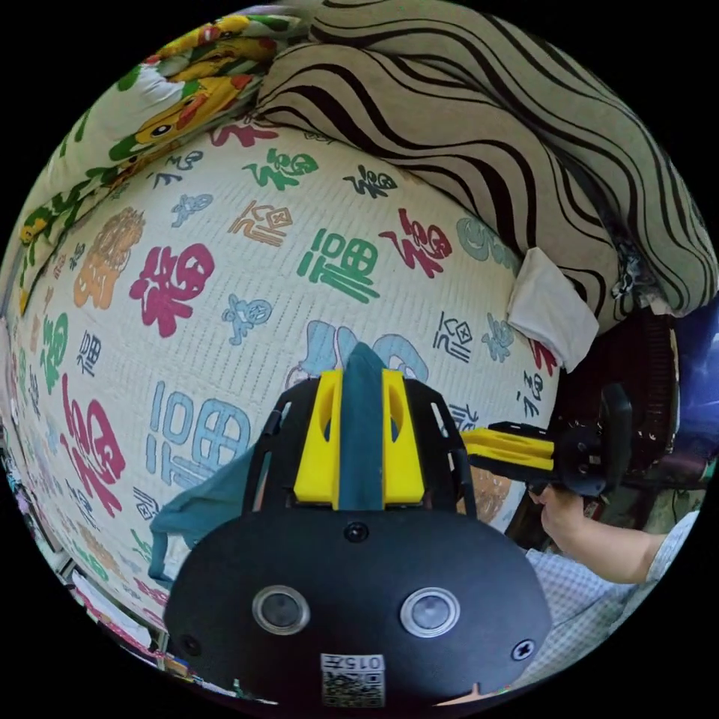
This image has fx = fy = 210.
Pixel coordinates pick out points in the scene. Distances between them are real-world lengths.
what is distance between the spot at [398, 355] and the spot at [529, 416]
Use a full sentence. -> Going straight from the spot at [398, 355] to the spot at [529, 416] covers 32.5 cm.
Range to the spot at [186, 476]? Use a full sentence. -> Relative to the camera, the spot at [186, 476] sits at a depth of 17.8 cm.
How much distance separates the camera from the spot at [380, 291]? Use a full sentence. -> The spot at [380, 291] lies at roughly 26.0 cm from the camera.
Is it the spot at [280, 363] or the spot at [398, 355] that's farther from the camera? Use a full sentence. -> Of the spot at [280, 363] and the spot at [398, 355], the camera is farther from the spot at [398, 355].
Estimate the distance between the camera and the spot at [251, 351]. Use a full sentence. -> The depth of the spot at [251, 351] is 21.2 cm.
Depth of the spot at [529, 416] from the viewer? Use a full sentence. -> In camera coordinates, the spot at [529, 416] has a depth of 33.9 cm.
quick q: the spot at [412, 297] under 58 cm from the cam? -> yes
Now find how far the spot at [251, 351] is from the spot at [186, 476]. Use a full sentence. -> The spot at [251, 351] lies at a distance from the spot at [186, 476] of about 17.7 cm.
